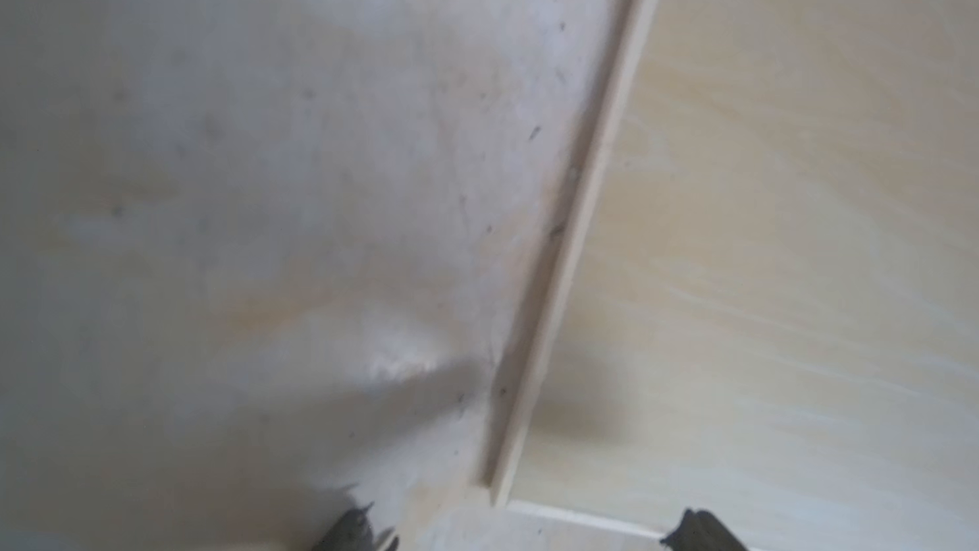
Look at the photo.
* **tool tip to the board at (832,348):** 104 mm
